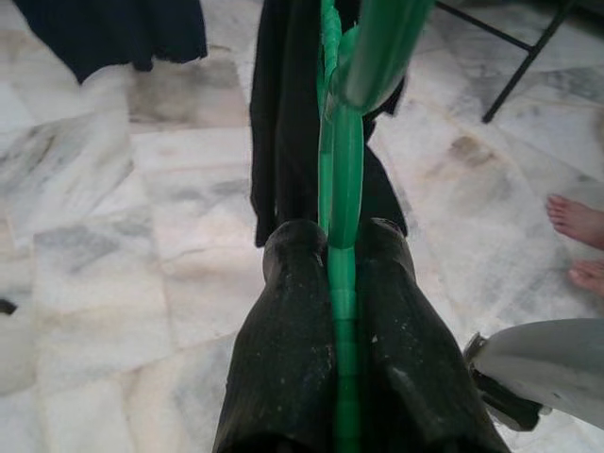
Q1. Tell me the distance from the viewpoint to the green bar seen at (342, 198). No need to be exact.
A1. About 74 millimetres

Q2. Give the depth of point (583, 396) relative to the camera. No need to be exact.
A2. About 288 millimetres

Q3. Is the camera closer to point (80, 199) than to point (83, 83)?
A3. Yes

